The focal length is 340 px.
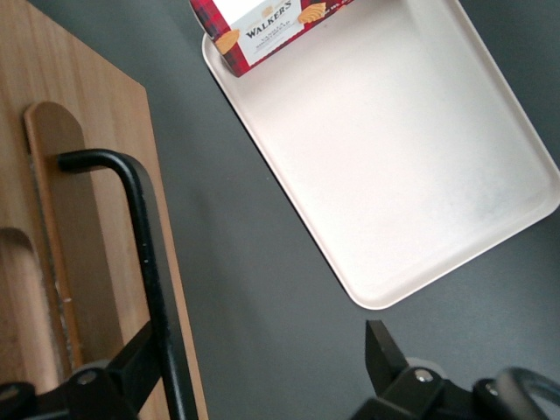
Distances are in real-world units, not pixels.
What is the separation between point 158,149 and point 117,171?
28.8cm

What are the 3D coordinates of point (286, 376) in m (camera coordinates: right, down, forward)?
(0.003, 0.204, 0.412)

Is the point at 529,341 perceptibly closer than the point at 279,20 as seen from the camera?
No

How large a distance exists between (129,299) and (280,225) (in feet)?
0.786

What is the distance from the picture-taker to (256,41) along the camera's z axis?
1.097 feet

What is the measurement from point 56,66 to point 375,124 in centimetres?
30.9

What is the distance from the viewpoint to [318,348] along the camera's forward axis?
0.407 meters

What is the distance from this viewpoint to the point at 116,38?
15.62 inches

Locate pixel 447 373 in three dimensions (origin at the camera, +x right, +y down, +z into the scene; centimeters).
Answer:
(19.5, 19.4, 39.8)

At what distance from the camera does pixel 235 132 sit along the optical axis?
1.298 feet

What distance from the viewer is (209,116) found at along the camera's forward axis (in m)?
0.396

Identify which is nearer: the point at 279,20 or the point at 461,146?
the point at 279,20

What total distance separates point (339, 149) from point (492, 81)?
18.4 cm

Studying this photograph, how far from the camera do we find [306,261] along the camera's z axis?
400mm

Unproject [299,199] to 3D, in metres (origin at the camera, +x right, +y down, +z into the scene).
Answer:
(0.018, -0.013, 0.395)

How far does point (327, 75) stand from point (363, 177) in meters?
0.123

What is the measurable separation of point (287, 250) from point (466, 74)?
284 millimetres

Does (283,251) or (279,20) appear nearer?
(279,20)

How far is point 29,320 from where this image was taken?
0.394 ft

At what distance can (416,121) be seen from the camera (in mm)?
380

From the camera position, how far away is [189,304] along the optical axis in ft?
1.357
